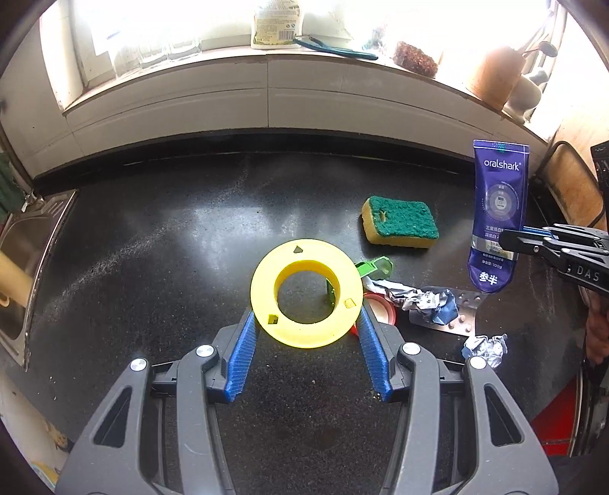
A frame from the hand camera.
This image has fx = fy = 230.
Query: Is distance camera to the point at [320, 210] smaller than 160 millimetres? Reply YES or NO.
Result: NO.
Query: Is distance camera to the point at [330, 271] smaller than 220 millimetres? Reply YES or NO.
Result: YES.
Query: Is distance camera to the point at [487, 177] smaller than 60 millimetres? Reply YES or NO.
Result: NO.
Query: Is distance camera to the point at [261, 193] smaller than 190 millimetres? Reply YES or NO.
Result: NO.
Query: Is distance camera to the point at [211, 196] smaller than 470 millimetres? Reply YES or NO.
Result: YES.
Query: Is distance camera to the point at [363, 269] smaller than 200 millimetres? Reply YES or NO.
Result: NO.
